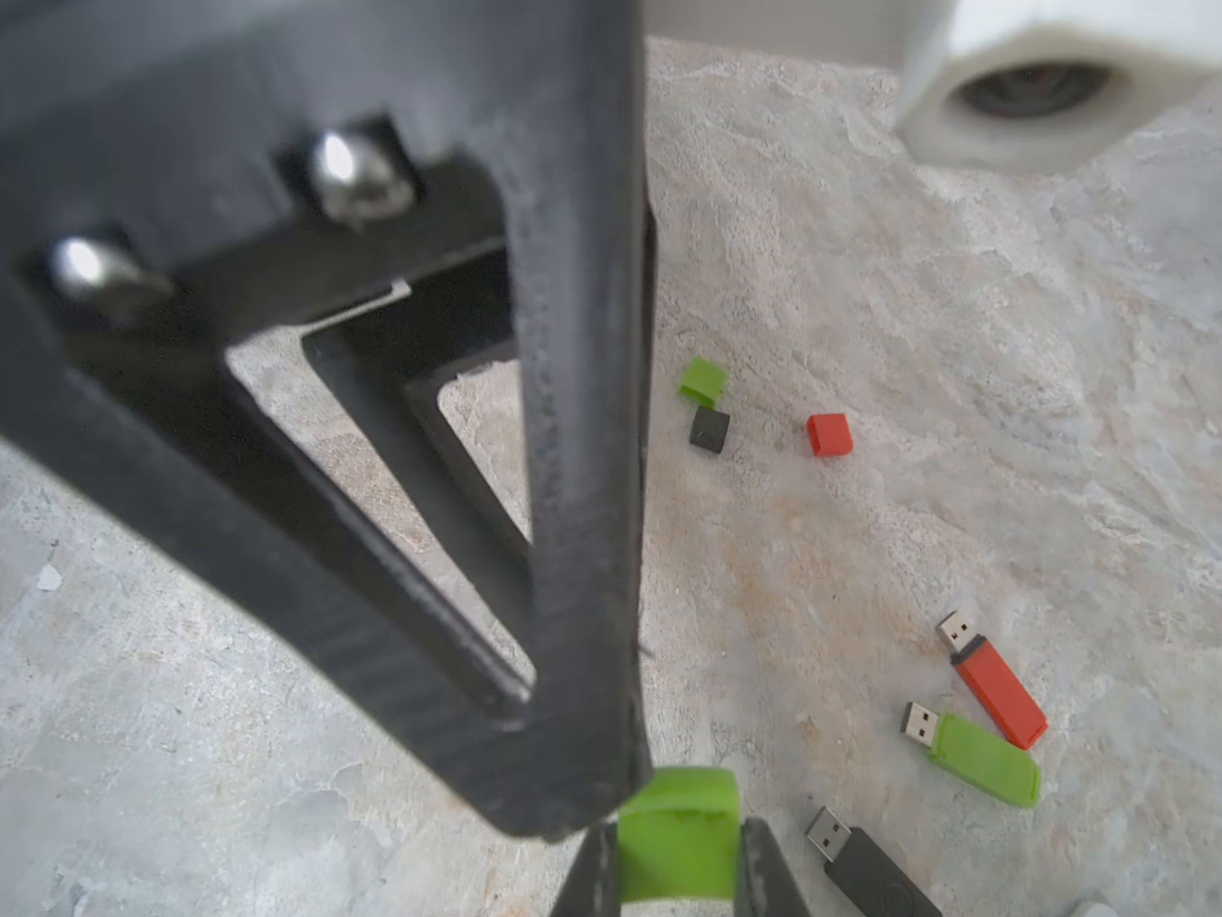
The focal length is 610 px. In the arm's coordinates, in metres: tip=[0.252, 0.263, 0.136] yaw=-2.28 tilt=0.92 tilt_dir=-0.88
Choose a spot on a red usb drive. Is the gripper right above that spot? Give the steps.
Red usb drive: pixel (999, 693)
Spot straight below the gripper: (678, 849)
Error right in the picture ≈ 0.157 m
Error up in the picture ≈ 0.045 m
Picture right, in the arm's axes = (cos(yaw), sin(yaw)) = (cos(-2.28), sin(-2.28)) = (-0.651, -0.759)
Picture up, in the arm's axes = (-sin(yaw), cos(yaw)) = (0.759, -0.651)
Move = error right × picture right + error up × picture up = 0.157 × (-0.651, -0.759) + 0.045 × (0.759, -0.651) = (-0.068, -0.148) m
Goal = tip + move = (0.252, 0.263) + (-0.068, -0.148) = (0.184, 0.115) m
Length of the move = √((-0.068)² + (-0.148)²) = 0.163 m
Lined up (within 0.02 m)? 0.163 ≥ 0.02, so no
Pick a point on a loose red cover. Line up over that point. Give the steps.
Loose red cover: pixel (827, 432)
Spot straight below the gripper: (678, 849)
Error right in the picture ≈ 0.093 m
Error up in the picture ≈ 0.148 m
Picture right, in the arm's axes = (cos(yaw), sin(yaw)) = (cos(-2.28), sin(-2.28)) = (-0.651, -0.759)
Picture up, in the arm's axes = (-sin(yaw), cos(yaw)) = (0.759, -0.651)
Move = error right × picture right + error up × picture up = 0.093 × (-0.651, -0.759) + 0.148 × (0.759, -0.651) = (0.052, -0.167) m
Goal = tip + move = (0.252, 0.263) + (0.052, -0.167) = (0.304, 0.096) m
Length of the move = √(0.052² + (-0.167)²) = 0.175 m
Lined up before moving (within 0.02 m)? 0.175 ≥ 0.02, so no
